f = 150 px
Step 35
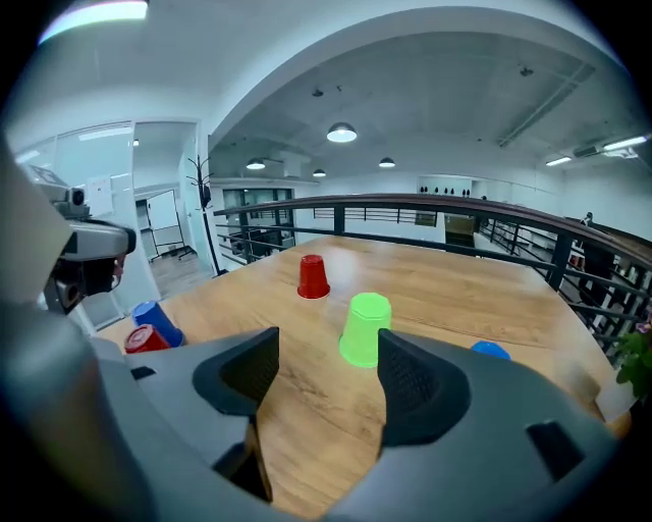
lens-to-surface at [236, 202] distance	5.15 m
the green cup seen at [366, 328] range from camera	0.16 m
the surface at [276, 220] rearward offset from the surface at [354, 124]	2.51 m
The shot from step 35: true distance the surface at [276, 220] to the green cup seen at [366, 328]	6.65 m
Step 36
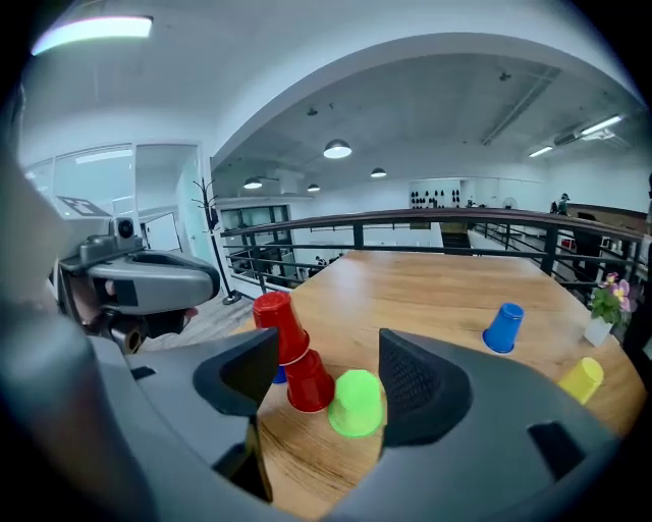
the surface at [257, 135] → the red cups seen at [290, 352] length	4.72 m
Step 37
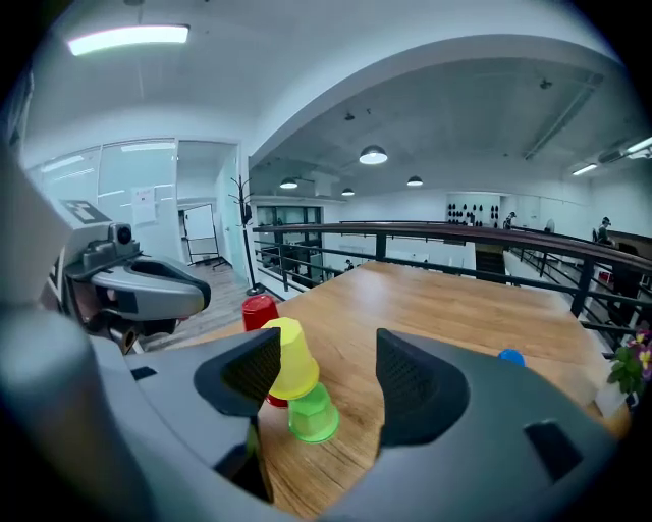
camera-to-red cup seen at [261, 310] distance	0.19 m
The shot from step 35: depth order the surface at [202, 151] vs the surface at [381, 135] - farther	The surface at [381, 135]
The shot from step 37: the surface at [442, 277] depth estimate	0.60 m
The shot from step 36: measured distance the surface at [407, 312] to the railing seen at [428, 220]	0.65 m
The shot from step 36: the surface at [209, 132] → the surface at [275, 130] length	2.11 m
